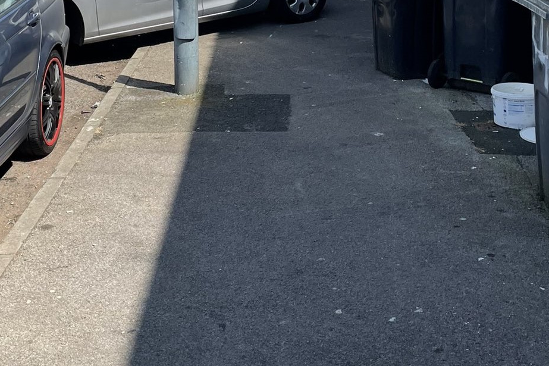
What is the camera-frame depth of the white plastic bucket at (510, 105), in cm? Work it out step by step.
Edges: (513, 82), (513, 129)
Actual span parallel to the image plane ~ 30.0 cm
Apparent span = 129 - 82 = 47 px
Focal length ~ 930 px
Distance = focal length * actual span / apparent span = 930 * 30.0 / 47 = 593.6 cm
